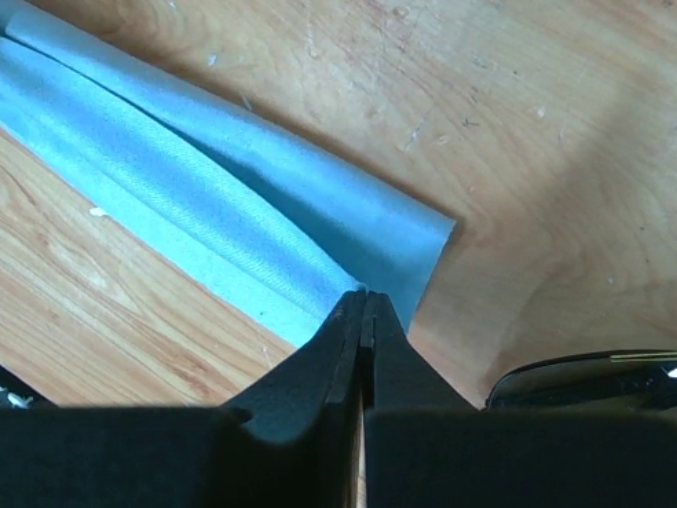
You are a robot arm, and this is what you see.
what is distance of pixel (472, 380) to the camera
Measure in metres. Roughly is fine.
About 0.16 metres
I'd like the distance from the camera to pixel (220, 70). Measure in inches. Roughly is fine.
About 6 inches
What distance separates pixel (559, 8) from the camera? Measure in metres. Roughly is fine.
About 0.12 metres
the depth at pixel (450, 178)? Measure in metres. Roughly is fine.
About 0.14 metres
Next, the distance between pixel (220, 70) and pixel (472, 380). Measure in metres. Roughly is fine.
About 0.11 metres
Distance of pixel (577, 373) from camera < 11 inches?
Yes
